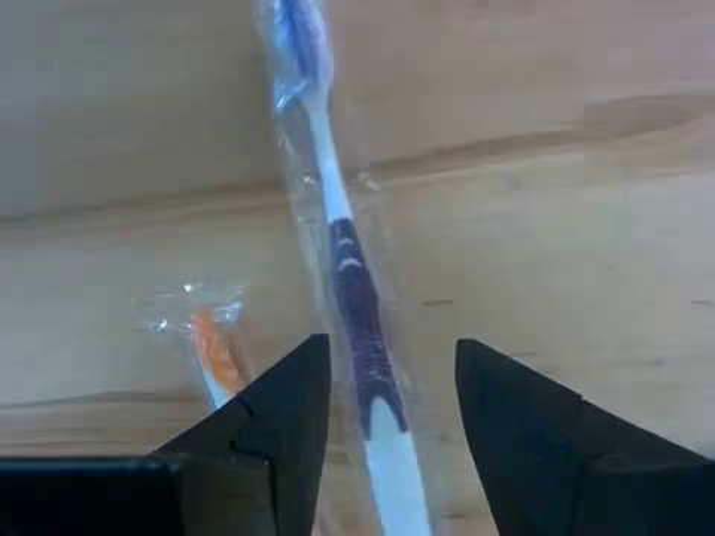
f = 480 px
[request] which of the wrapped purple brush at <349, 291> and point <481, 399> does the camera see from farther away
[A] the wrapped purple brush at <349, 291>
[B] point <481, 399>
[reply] [A]
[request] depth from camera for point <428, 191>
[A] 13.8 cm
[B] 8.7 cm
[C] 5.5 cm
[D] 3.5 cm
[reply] [A]
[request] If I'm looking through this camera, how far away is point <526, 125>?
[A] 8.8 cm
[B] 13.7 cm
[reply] [B]
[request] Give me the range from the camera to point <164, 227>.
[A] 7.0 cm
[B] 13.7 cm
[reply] [B]
